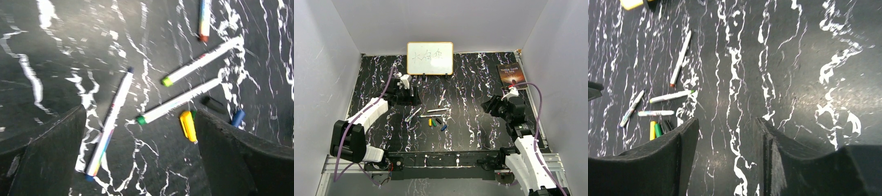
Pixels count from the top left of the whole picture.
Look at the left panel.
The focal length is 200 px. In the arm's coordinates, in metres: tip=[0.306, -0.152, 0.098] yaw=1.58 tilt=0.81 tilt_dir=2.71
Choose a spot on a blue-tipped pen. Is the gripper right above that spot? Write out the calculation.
Blue-tipped pen: pixel (110, 121)
Spot straight below the gripper: (109, 91)
Offset right in the picture: about -0.001 m
Offset up in the picture: about -0.032 m
Picture right, in the arm's axes = (cos(yaw), sin(yaw)) = (cos(1.58), sin(1.58)) = (-0.009, 1.000)
Picture up, in the arm's axes = (-sin(yaw), cos(yaw)) = (-1.000, -0.009)
Move = offset right * picture right + offset up * picture up = -0.001 * (-0.009, 1.000) + (-0.032) * (-1.000, -0.009) = (0.032, -0.001) m
Goal = tip + move = (0.306, -0.152) + (0.032, -0.001) = (0.338, -0.153) m
Distance to move = sqrt(0.032^2 + (-0.001)^2) = 0.032 m
Lined up (within 0.02 m)? 0.032 >= 0.02, so no
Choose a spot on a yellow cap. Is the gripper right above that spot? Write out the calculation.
Yellow cap: pixel (188, 125)
Spot straight below the gripper: (109, 91)
Offset right in the picture: about 0.100 m
Offset up in the picture: about -0.049 m
Picture right, in the arm's axes = (cos(yaw), sin(yaw)) = (cos(1.58), sin(1.58)) = (-0.009, 1.000)
Picture up, in the arm's axes = (-sin(yaw), cos(yaw)) = (-1.000, -0.009)
Move = offset right * picture right + offset up * picture up = 0.100 * (-0.009, 1.000) + (-0.049) * (-1.000, -0.009) = (0.048, 0.100) m
Goal = tip + move = (0.306, -0.152) + (0.048, 0.100) = (0.354, -0.052) m
Distance to move = sqrt(0.048^2 + 0.100^2) = 0.111 m
Lined up (within 0.02 m)? 0.111 >= 0.02, so no
